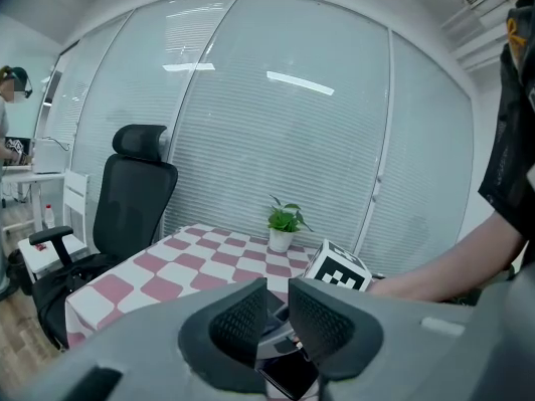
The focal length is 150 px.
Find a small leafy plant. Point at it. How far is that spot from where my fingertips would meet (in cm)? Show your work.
Where the fingertips would meet: at (288, 275), depth ≈ 11.0 cm
Small leafy plant: at (286, 217), depth ≈ 62.4 cm
Forward = object depth − fingertip depth = 62.4 − 11.0 = 51.4 cm
Right of the fingertips ≈ 2.4 cm
Down from the fingertips ≈ -0.4 cm
Total distance = √(forward² + right² + down²) = √(51.4² + 2.4² + (-0.4)²) = 51.5 cm
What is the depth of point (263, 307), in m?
0.099
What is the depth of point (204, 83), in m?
0.631
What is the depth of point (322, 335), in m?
0.065
